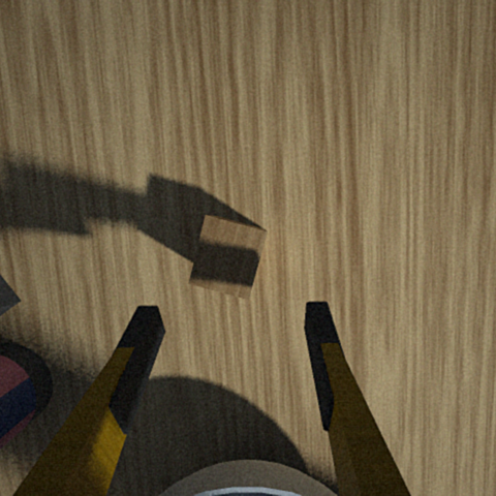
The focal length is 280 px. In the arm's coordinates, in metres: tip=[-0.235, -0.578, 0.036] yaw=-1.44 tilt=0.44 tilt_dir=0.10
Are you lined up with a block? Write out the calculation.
Block: at (227, 256)
Going straight down, the gripper lands at: (241, 282)
Error right in the picture: about -0.004 m
Error up in the picture: about 0.024 m
Picture right, in the arm's axes = (cos(yaw), sin(yaw)) = (cos(-1.44), sin(-1.44)) = (0.130, -0.991)
Picture up, in the arm's axes = (-sin(yaw), cos(yaw)) = (0.991, 0.130)
Move = error right * picture right + error up * picture up = -0.004 * (0.130, -0.991) + 0.024 * (0.991, 0.130) = (0.023, 0.007) m
Target = tip + move = (-0.235, -0.578) + (0.023, 0.007) = (-0.212, -0.571) m
Length of the move = sqrt(0.023^2 + 0.007^2) = 0.024 m
Lined up (within 0.02 m)? 0.024 >= 0.02, so no
